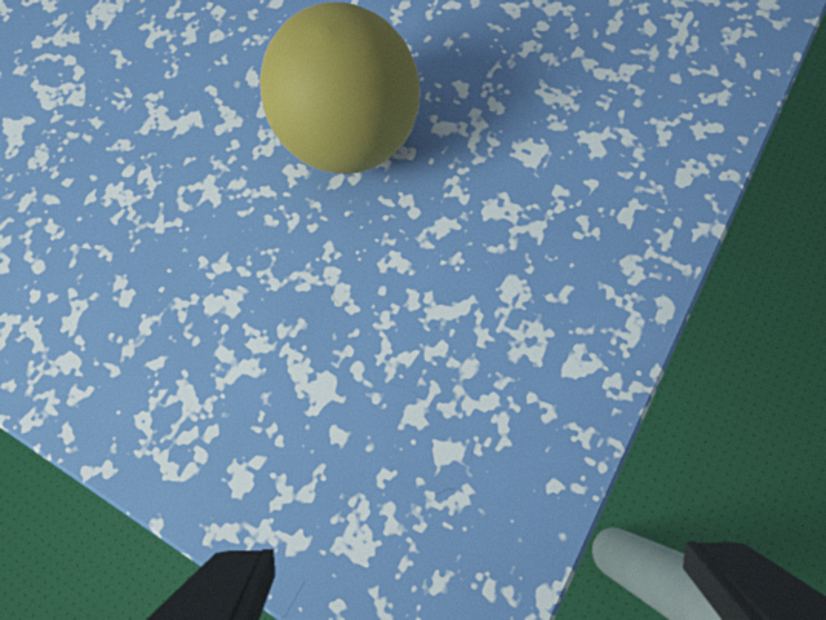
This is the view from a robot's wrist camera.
What left/right and up/down correction puts the ball dead ahead of the jaws?
Answer: 34 millimeters to the left / 92 millimeters up
Approach-axis distance from fingertips to the point at (43, 129), please.
Answer: 179 millimeters
For the point at (43, 129), what's the left/right correction for the gripper?
Answer: 179 millimeters to the left
Tell me the along-axis distance from the gripper's tips to the ball.
Answer: 109 millimeters
how far left right up down to get on the point at (563, 203)
Answer: 52 millimeters to the right / 56 millimeters up
how far do I still have to push forward to be even with the point at (183, 160)
Answer: 166 millimeters
In the gripper frame, where vertically is the point at (43, 129) compared with the gripper's line of pointing?
Answer: 89 millimeters up
